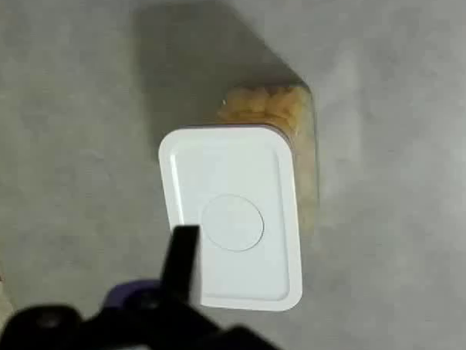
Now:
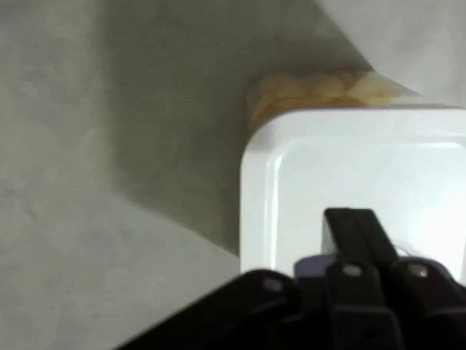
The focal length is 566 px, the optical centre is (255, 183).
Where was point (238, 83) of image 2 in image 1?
[219, 93]
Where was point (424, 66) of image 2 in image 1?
[337, 78]
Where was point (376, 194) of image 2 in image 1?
[227, 170]
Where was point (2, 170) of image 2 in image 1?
[91, 148]
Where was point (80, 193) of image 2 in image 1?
[134, 162]
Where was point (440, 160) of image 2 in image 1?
[256, 152]
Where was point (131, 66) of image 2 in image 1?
[155, 85]
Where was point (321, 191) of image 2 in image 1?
[199, 168]
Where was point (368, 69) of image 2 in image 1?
[298, 83]
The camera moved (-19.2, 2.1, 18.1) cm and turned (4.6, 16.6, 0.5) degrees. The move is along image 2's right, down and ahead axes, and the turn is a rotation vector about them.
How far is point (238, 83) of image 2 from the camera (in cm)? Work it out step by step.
In image 1: (219, 93)
Lens distortion: small
Corrected for the turn = (219, 93) rotated by (-4.6, -16.6, -0.5) degrees = (47, 136)
Shift in x = 47 − 238 = -191 px
Pixels from centre = 47 − 255 = -208 px
Depth = (focal length × move right − pixels from centre × move ahead) / shift = (566 × (-19.2) − (-208) × 18.1) / (-191) = (-10867.2 − (-3764.8)) / (-191) = -7102.4 / (-191) = 37.2 cm
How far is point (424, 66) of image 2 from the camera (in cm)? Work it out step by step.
In image 1: (337, 78)
Lens distortion: small
Corrected for the turn = (337, 78) rotated by (-4.6, -16.6, -0.5) degrees = (171, 125)
Shift in x = 171 − 424 = -253 px
Pixels from centre = 171 − 255 = -84 px
Depth = (focal length × move right − pixels from centre × move ahead) / shift = (566 × (-19.2) − (-84) × 18.1) / (-253) = (-10867.2 − (-1520.4)) / (-253) = -9346.8 / (-253) = 36.9 cm
